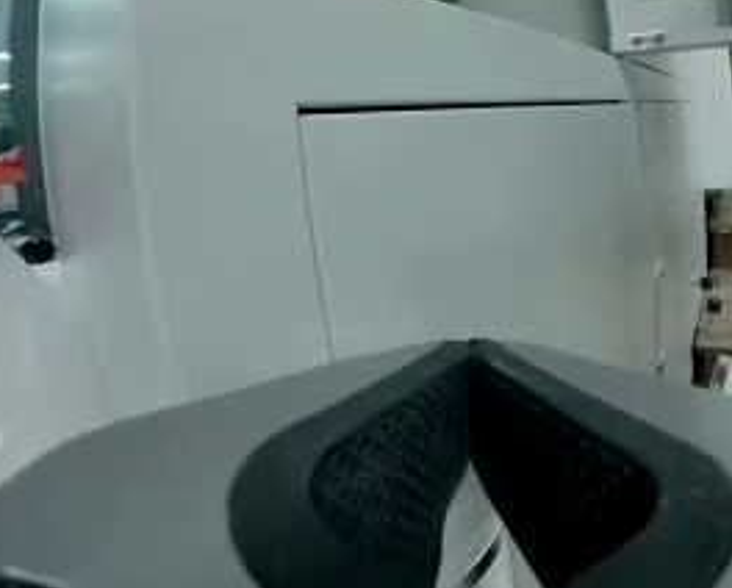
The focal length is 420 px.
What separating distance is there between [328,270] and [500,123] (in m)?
0.083

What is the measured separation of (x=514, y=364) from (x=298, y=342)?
0.164ft

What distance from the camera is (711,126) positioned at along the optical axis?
2.061 ft

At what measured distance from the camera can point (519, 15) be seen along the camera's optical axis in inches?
10.16

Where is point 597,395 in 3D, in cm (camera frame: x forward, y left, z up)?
(8.2, -4.6, -2.4)

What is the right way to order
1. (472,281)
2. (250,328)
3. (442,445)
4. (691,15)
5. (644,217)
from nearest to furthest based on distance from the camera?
1. (250,328)
2. (442,445)
3. (472,281)
4. (691,15)
5. (644,217)

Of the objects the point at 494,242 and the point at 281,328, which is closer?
the point at 281,328

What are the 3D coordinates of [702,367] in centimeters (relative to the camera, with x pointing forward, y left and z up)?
(56.6, -51.8, -15.8)

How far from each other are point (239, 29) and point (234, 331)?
0.055 meters

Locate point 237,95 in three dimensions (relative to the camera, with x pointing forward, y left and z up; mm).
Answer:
(71, 25, 34)

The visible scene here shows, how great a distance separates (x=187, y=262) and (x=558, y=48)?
17.4 centimetres

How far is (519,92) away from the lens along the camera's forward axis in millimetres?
133

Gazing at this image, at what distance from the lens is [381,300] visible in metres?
0.104

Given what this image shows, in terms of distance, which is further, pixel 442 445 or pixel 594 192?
pixel 594 192

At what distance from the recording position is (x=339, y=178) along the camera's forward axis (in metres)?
0.090

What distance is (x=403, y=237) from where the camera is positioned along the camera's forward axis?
106mm

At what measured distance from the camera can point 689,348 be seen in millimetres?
517

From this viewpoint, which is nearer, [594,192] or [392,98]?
[392,98]

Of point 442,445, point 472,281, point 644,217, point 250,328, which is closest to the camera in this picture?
point 250,328

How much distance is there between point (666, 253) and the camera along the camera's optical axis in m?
0.351

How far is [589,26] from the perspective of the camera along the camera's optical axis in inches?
8.73

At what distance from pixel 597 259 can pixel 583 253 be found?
0.022 meters

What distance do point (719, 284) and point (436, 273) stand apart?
0.866 meters
